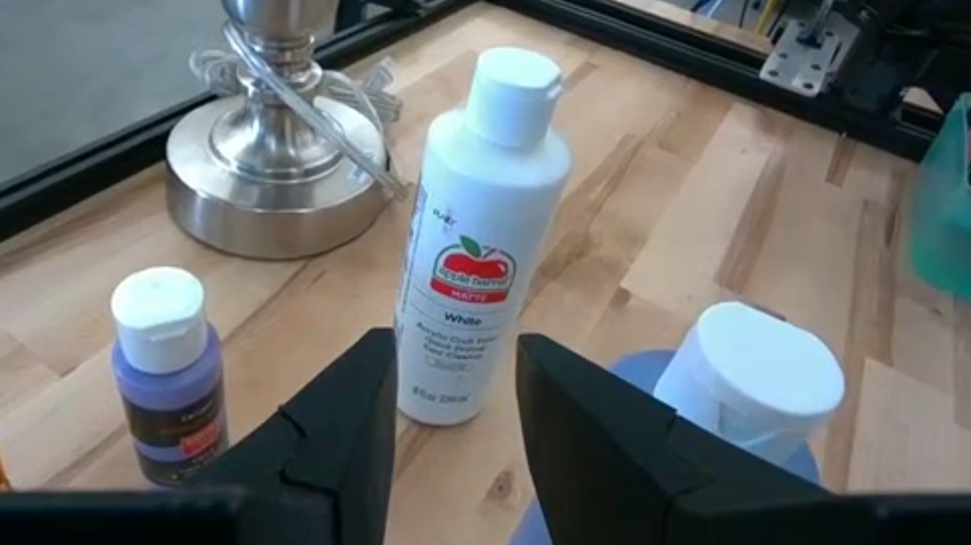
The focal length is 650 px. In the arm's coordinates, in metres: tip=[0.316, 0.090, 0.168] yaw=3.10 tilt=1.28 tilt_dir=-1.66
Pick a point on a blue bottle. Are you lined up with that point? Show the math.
Blue bottle: pixel (747, 403)
Spot straight below the gripper: below the image
Gap right in the image ≈ 0.052 m
Gap up in the image ≈ -0.002 m
Image right, in the arm's axes = (cos(yaw), sin(yaw)) = (cos(3.10), sin(3.10)) = (-0.999, 0.042)
Image up, in the arm's axes = (-sin(yaw), cos(yaw)) = (-0.042, -0.999)
Move = gap right · image right + gap up · image up = 0.052 · (-0.999, 0.042) + (-0.002) · (-0.042, -0.999) = (-0.052, 0.004) m
New position = tip + move = (0.316, 0.090) + (-0.052, 0.004) = (0.264, 0.094) m
Length of the move = √((-0.052)² + 0.004²) = 0.052 m
Lined up (within 0.02 m)? 0.052 ≥ 0.02, so no
